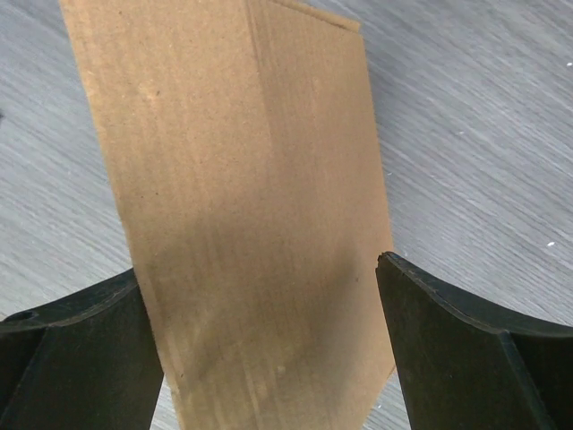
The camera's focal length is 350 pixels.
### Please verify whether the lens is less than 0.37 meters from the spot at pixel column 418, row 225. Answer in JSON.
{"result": true}

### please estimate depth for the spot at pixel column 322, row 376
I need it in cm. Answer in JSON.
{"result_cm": 13.2}

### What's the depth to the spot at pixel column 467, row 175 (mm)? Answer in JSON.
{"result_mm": 215}

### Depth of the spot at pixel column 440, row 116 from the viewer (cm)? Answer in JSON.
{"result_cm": 20.9}

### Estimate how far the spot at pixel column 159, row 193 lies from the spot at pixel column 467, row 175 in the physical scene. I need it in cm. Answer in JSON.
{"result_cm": 18.9}

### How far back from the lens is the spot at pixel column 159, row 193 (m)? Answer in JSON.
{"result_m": 0.097}

